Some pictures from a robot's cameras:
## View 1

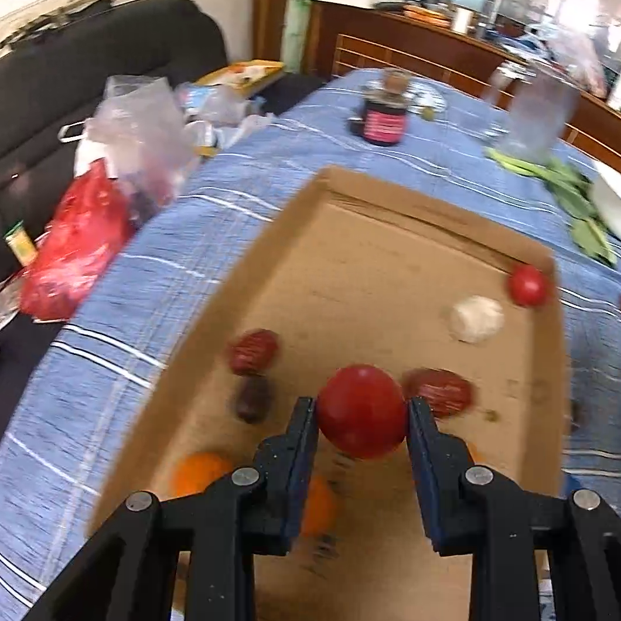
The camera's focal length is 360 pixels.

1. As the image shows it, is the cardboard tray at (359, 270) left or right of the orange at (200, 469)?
right
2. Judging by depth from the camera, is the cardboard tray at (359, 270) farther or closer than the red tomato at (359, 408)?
farther
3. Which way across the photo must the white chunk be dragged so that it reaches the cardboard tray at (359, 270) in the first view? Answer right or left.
left
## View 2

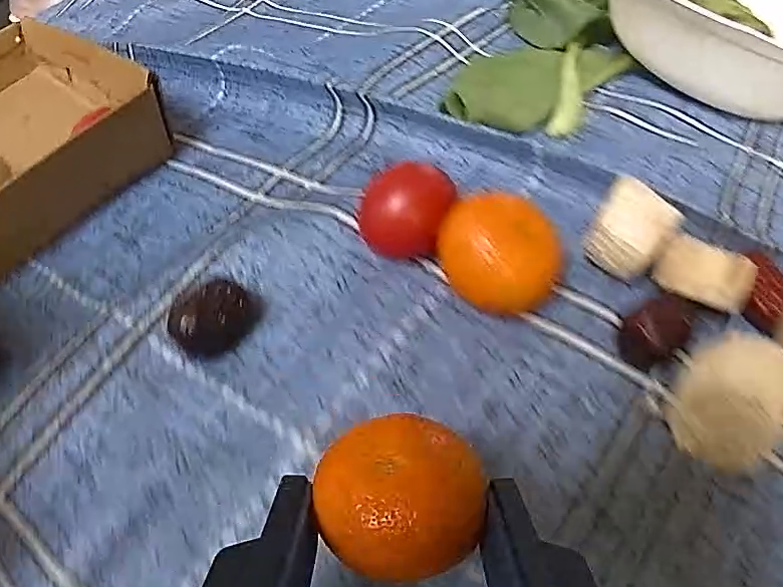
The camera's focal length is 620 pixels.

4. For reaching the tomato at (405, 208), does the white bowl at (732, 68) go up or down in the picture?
down
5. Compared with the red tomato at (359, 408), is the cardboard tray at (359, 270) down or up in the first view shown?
up
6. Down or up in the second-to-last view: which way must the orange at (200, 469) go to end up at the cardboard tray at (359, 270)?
up
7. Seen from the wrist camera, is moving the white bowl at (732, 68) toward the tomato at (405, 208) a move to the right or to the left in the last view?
left
